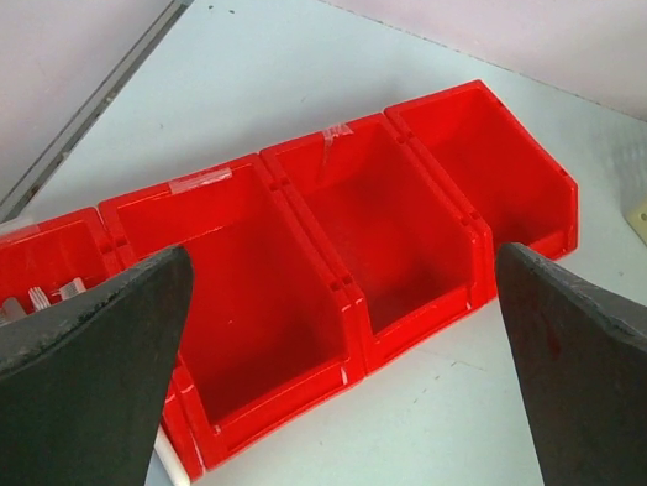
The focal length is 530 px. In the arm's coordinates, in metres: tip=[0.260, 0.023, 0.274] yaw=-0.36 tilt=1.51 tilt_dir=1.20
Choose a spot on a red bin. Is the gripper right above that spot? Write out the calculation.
Red bin: at (309, 255)
Going straight down, the gripper lands at: (263, 448)
Gap right in the picture ≈ 0.015 m
Gap up in the picture ≈ 0.108 m
Picture right, in the arm's axes = (cos(yaw), sin(yaw)) = (cos(-0.36), sin(-0.36)) = (0.936, -0.352)
Picture up, in the arm's axes = (-sin(yaw), cos(yaw)) = (0.352, 0.936)
Move = gap right × picture right + gap up × picture up = 0.015 × (0.936, -0.352) + 0.108 × (0.352, 0.936) = (0.052, 0.096) m
Target = tip + move = (0.260, 0.023) + (0.052, 0.096) = (0.312, 0.119) m
Length of the move = √(0.052² + 0.096²) = 0.109 m
Lined up (within 0.02 m)? 0.109 ≥ 0.02, so no
